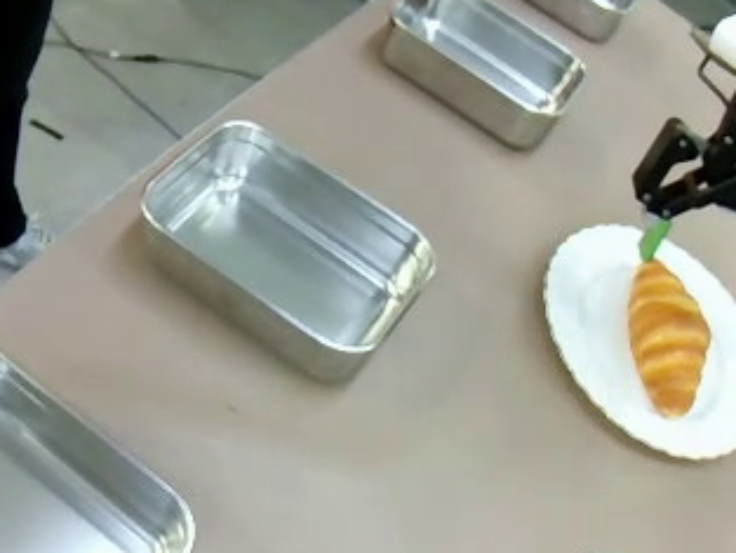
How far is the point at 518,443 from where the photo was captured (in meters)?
0.588

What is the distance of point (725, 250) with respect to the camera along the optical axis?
2.652ft

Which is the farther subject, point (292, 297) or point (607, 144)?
point (607, 144)

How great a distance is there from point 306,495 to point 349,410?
0.070 m

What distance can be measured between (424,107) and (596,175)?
0.178 m

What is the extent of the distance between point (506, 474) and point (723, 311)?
0.989 feet

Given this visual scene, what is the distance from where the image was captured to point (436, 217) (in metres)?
0.694

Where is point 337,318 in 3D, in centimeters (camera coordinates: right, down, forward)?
(-2.1, 2.9, 59.2)

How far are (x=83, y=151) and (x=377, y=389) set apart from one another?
1.407 meters

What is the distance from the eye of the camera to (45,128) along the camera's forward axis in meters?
1.796

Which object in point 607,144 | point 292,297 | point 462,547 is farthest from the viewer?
point 607,144

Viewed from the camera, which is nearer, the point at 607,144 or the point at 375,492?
the point at 375,492

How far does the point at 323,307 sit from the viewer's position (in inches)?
23.36

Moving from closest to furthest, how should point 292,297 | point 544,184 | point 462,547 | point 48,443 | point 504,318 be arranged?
point 48,443 → point 462,547 → point 292,297 → point 504,318 → point 544,184

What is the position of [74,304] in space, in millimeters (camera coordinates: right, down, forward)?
(-191, 16, 534)

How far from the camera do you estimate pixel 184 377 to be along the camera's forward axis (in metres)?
0.531

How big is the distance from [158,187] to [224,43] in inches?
66.86

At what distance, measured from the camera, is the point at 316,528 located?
0.501m

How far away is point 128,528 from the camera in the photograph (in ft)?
1.435

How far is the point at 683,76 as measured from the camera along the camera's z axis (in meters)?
0.985

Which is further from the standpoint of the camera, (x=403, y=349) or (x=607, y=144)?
(x=607, y=144)

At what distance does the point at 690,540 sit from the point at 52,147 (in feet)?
5.172

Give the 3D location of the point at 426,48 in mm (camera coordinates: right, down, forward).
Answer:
(55, -205, 750)
